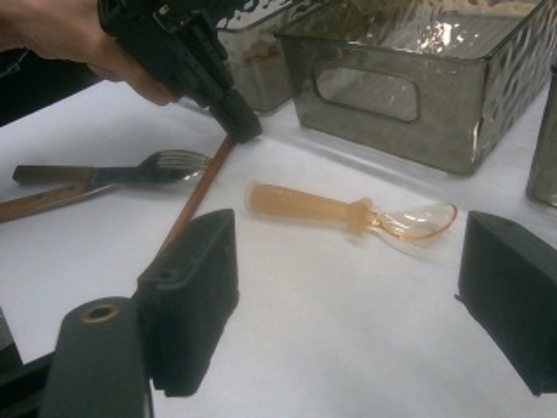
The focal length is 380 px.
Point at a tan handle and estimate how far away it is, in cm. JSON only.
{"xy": [275, 201], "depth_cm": 24.0}
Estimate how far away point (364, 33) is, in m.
0.34
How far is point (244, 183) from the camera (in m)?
0.28
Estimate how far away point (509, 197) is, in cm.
21.9
